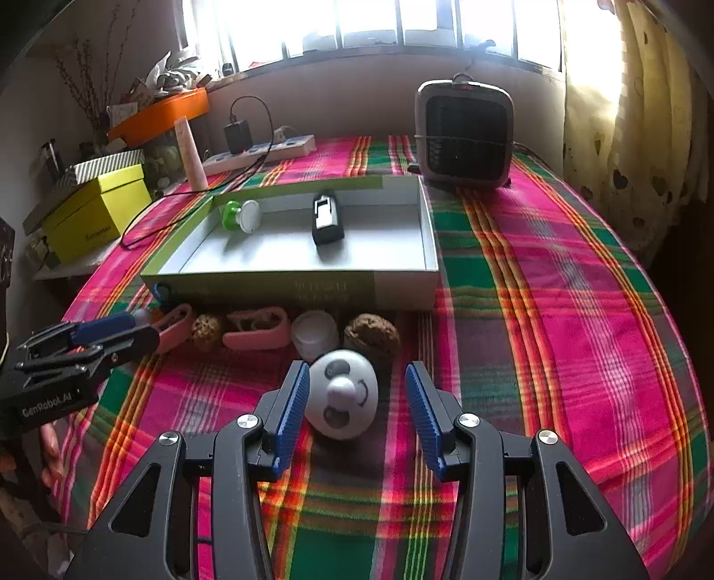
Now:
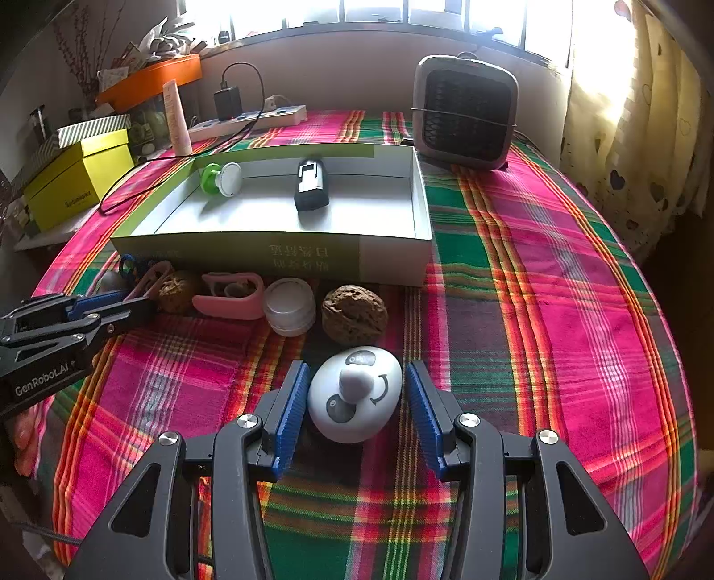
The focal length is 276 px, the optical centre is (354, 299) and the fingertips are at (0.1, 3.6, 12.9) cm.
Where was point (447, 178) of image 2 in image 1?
[453, 202]
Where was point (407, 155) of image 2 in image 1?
[413, 184]
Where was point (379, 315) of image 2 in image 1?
[390, 340]
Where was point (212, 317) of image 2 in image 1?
[243, 350]
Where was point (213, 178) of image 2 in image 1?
[233, 215]
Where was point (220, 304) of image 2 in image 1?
[249, 337]
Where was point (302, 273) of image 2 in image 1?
[324, 305]
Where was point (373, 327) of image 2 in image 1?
[385, 350]
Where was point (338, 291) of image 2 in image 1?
[357, 319]
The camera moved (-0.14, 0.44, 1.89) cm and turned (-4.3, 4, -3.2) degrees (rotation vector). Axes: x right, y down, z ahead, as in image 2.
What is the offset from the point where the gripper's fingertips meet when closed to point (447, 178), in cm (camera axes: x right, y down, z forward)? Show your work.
Same point in image 1: (453, 202)
Lens distortion: too large to triangulate
Depth ≈ 25.5 cm
Right of the camera ≈ 9.7 cm
Down from the camera ≈ -12.5 cm
From the fingertips = (right, down, depth) - fingertips = (9.7, -12.5, 25.5) - (0.1, 3.6, 12.9) = (9.6, -16.1, 12.6) cm
Between the fingers? no
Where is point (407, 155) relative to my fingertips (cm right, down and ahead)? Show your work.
Same point in image 1: (413, 184)
Lens distortion: too large to triangulate
Depth ≈ 22.8 cm
Right of the camera ≈ 4.9 cm
Down from the camera ≈ -13.4 cm
From the fingertips = (right, down, depth) - fingertips = (4.9, -13.4, 22.8) - (0.1, 3.6, 12.9) = (4.8, -17.0, 9.9) cm
Between the fingers? no
